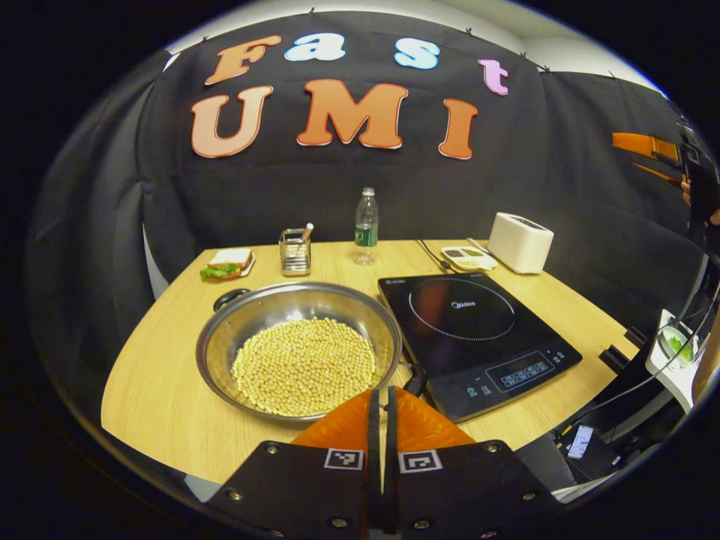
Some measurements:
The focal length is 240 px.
Q: How far does the camera sit from the sectioned dish at (468, 257)? A rough figure will do.
A: 669 millimeters
Q: Determine the additional camera distance of the surface at (256, 196) over the white toaster at (520, 241). A rough figure will do.
A: 201 millimeters
Q: Which is at a greater distance from the camera, the sandwich at (228, 263) or the pot at (299, 349)?
A: the sandwich
Q: Guess how far the surface at (323, 346) is from the lens. A rough figure will do.
A: 338 millimeters
Q: Estimate, in the real 3D scene, the distance from the white toaster at (520, 241) to the pot at (299, 349). A rough figure will do.
A: 643 millimeters
Q: Based on this photo, what's the distance between the sandwich at (228, 263) and the bottle at (366, 225)? A rough figure will do.
A: 377 millimeters
Q: depth of the surface at (245, 286) relative to the surface at (314, 329), how much more
A rough figure will do.
A: 168 millimeters
